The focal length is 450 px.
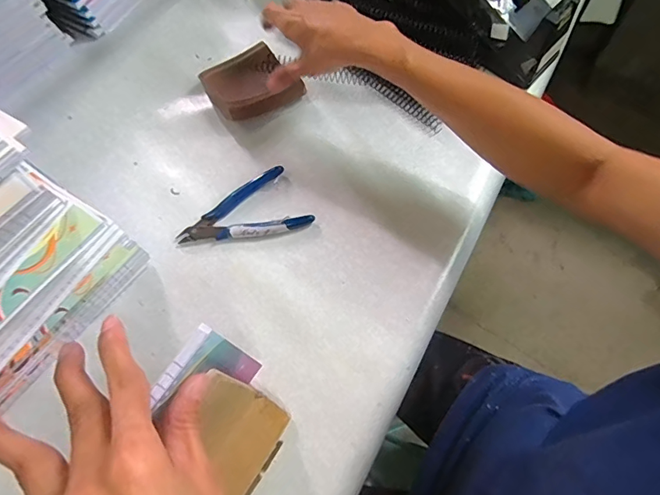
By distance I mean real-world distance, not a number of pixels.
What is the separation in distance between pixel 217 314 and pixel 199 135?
0.650ft

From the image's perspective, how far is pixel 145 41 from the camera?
21.27 inches

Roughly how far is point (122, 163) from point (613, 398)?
1.596ft

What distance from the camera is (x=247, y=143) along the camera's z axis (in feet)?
1.60

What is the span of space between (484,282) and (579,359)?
332 millimetres

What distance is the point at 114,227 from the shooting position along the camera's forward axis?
15.19 inches

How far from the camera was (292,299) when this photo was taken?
1.394ft

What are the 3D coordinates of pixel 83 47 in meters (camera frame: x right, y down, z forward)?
(-0.286, -0.235, 0.549)

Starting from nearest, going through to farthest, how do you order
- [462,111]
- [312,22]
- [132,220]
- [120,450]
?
[120,450] < [462,111] < [312,22] < [132,220]

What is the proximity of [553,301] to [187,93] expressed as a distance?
114.8 cm

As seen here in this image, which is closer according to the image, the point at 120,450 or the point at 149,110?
the point at 120,450

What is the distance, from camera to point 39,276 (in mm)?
324

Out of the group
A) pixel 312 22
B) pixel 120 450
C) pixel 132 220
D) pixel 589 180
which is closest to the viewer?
pixel 120 450

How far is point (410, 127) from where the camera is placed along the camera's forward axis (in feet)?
1.61

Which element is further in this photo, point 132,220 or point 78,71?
point 78,71

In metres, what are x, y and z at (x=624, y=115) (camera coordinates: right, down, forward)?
(0.958, -0.429, 1.360)

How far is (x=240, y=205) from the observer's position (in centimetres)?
46.1

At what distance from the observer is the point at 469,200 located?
0.46 meters

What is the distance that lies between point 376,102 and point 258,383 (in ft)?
1.04

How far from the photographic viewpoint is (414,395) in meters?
0.58

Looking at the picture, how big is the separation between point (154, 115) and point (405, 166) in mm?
280

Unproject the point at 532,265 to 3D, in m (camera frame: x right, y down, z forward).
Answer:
(0.594, 0.052, 1.282)

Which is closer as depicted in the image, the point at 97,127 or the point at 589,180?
the point at 589,180
